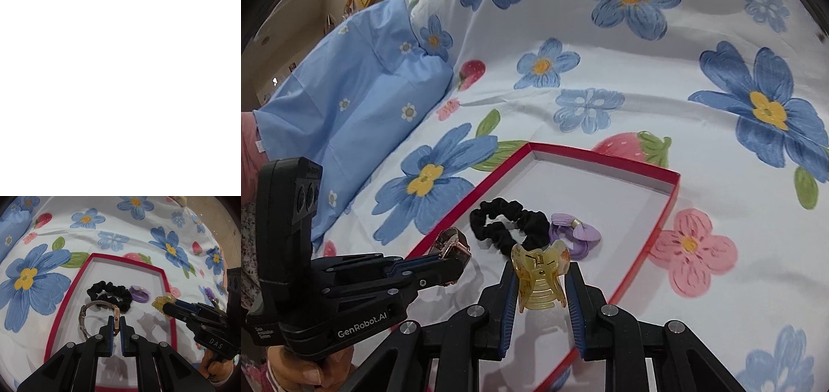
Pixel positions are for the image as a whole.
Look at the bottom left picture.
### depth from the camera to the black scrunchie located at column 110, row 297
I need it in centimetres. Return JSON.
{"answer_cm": 18.7}

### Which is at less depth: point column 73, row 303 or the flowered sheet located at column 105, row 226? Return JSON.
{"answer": "point column 73, row 303"}

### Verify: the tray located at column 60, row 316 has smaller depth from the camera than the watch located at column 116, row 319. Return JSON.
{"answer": false}

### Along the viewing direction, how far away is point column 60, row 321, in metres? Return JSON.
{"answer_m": 0.136}

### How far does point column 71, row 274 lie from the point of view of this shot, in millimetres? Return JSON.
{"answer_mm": 197}

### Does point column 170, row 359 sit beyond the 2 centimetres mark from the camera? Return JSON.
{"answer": true}

